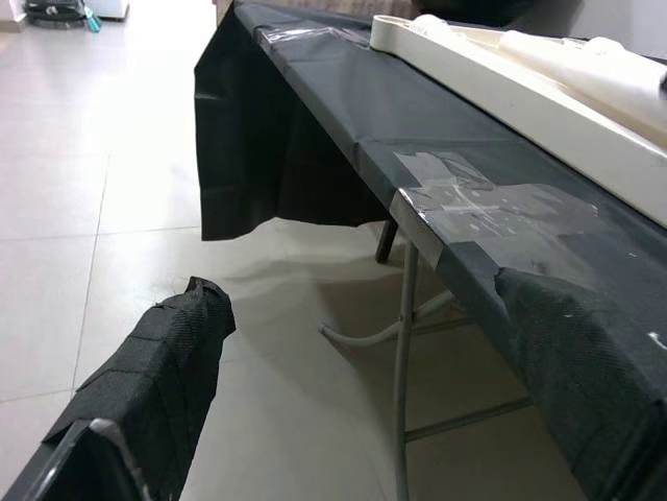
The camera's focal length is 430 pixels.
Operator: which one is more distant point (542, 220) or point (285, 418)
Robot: point (285, 418)
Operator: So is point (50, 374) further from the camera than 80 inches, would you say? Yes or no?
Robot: No.
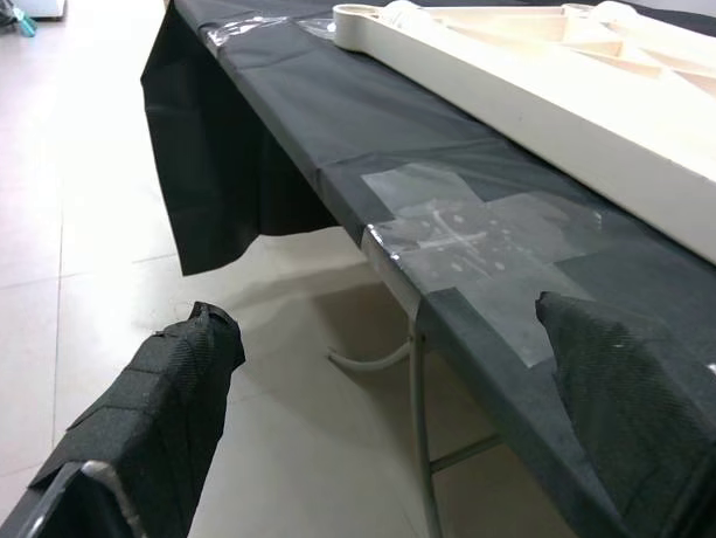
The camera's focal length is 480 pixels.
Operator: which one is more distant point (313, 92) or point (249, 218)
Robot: point (249, 218)
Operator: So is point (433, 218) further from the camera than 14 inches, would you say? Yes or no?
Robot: No.
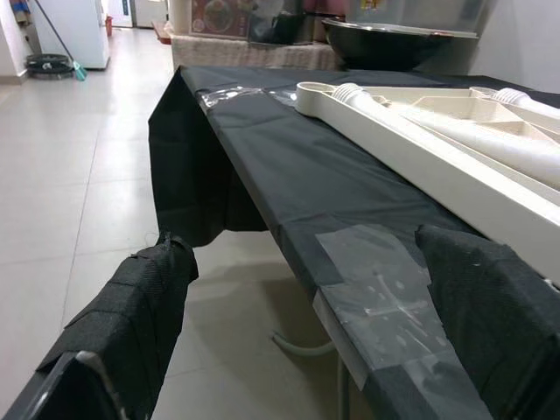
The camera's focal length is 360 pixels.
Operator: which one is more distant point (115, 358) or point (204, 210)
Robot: point (204, 210)
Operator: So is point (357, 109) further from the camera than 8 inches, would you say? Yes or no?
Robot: Yes.
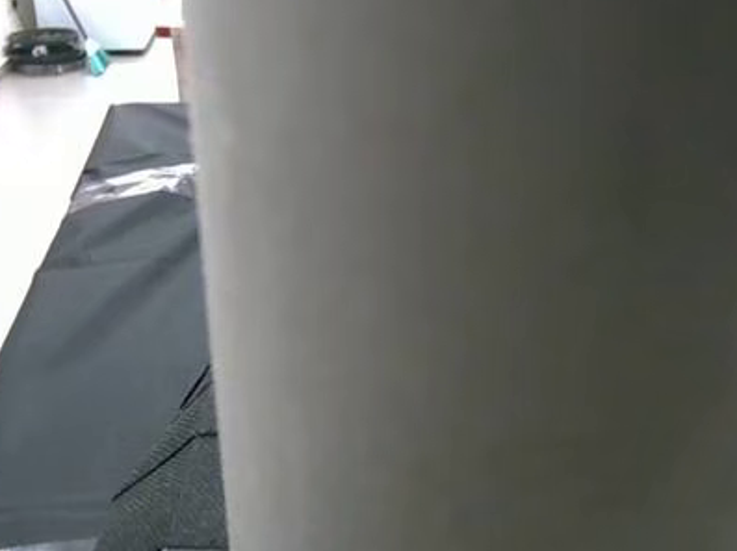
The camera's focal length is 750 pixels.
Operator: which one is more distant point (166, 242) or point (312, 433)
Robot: point (166, 242)
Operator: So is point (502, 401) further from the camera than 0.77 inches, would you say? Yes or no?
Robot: Yes.
